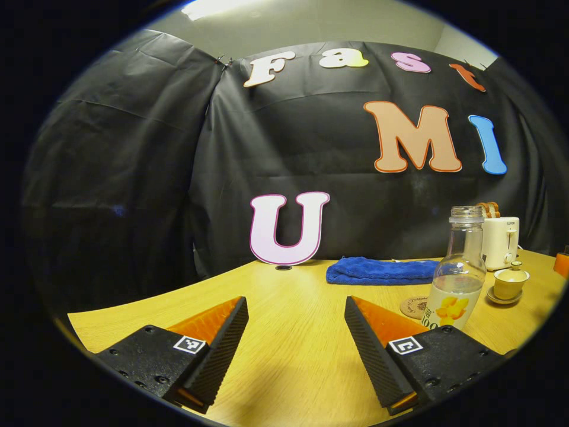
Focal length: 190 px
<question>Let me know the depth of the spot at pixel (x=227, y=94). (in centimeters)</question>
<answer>The depth is 82.3 cm.</answer>
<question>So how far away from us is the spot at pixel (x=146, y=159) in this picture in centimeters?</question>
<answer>Looks like 58.0 cm.</answer>
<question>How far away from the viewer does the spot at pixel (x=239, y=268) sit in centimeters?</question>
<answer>The spot at pixel (x=239, y=268) sits about 61.4 cm away.</answer>
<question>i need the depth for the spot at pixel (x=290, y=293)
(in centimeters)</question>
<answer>Roughly 39.1 cm.</answer>
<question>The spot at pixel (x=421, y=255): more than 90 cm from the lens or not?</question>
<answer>no</answer>
